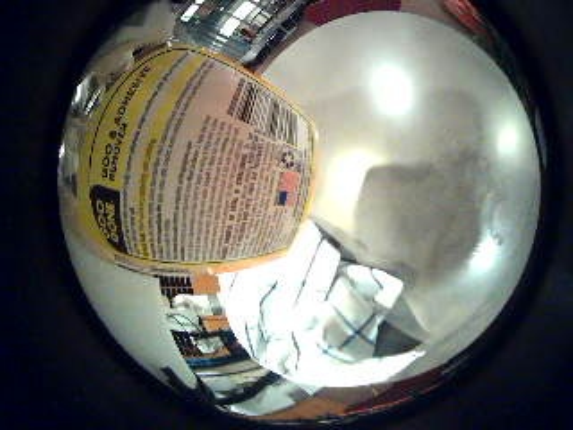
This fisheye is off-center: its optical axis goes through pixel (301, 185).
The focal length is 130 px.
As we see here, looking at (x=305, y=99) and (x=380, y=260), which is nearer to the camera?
(x=380, y=260)

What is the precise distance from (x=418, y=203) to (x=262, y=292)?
0.741 ft

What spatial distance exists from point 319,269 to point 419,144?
0.17m

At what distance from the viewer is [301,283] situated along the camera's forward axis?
131mm

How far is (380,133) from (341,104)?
0.262ft

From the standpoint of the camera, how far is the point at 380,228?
124mm

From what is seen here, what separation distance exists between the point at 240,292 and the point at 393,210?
9.21 inches

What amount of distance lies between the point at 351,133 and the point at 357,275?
0.17 meters

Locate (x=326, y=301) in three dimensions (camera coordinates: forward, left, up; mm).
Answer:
(111, -24, -128)

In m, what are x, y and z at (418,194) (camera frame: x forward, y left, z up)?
(0.104, -0.109, -0.012)

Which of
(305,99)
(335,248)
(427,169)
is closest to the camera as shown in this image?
(427,169)

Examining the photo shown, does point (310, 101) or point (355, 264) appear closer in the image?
point (355, 264)

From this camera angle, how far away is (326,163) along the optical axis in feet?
0.60

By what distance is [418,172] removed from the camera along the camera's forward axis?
10.6cm

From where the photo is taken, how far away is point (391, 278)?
92 mm

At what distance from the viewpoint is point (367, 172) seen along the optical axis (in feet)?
0.47

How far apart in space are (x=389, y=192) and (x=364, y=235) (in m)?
0.05

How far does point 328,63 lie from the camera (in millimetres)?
207

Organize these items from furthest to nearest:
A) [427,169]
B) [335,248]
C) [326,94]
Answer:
[326,94]
[335,248]
[427,169]

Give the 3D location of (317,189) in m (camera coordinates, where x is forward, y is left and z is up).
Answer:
(0.187, -0.019, -0.010)

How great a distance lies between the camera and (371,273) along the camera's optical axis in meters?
0.11

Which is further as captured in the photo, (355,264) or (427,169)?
(355,264)

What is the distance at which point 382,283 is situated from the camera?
9.5 centimetres
